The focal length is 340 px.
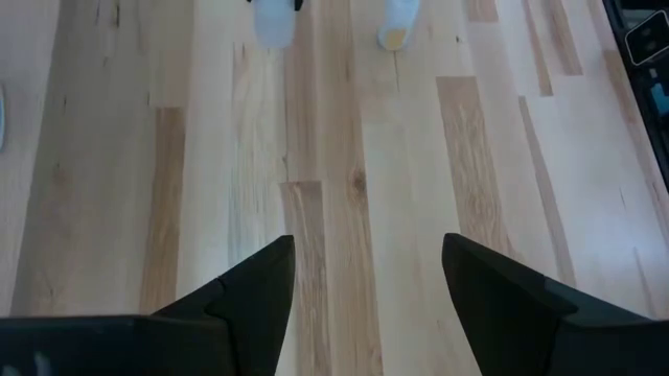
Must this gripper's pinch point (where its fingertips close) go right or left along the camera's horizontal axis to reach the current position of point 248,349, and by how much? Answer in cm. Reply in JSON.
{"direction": "left", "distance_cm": 2.8}

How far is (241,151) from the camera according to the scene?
1.085 feet

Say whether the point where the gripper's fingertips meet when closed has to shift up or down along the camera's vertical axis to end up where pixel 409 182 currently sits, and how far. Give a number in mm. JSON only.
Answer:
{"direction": "up", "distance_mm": 28}

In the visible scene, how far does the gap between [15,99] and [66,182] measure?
10.5 centimetres

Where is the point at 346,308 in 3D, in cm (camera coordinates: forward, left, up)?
(29.7, -0.8, -10.3)

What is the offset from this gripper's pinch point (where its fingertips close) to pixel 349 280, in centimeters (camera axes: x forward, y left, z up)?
(19.5, 0.0, -6.1)

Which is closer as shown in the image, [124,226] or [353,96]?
[124,226]

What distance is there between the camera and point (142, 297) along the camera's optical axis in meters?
0.288

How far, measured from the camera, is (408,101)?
359 mm

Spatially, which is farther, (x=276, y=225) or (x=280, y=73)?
(x=280, y=73)

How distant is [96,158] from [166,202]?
82 millimetres

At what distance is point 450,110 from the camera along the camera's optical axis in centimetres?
36.0

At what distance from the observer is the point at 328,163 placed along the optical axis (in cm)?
33.4

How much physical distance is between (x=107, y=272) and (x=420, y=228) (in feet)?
0.930

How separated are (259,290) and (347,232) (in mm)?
246

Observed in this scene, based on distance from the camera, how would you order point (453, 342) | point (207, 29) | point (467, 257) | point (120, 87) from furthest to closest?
point (207, 29) > point (120, 87) > point (453, 342) > point (467, 257)

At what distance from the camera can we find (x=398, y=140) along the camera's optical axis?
0.346 m

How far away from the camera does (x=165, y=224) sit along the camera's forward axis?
30.7 cm

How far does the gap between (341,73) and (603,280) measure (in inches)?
13.04

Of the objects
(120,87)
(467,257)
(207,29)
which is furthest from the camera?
(207,29)

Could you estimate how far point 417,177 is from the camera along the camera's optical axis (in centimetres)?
33.6

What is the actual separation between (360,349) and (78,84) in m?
0.375

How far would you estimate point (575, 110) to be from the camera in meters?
0.372

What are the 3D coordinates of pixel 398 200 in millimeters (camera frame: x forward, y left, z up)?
(329, -59, -8)

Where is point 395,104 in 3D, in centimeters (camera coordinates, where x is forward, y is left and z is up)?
(35.7, -6.1, 9.1)

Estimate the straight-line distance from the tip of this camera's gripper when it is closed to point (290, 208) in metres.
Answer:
0.216

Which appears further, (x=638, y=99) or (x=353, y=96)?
(x=638, y=99)
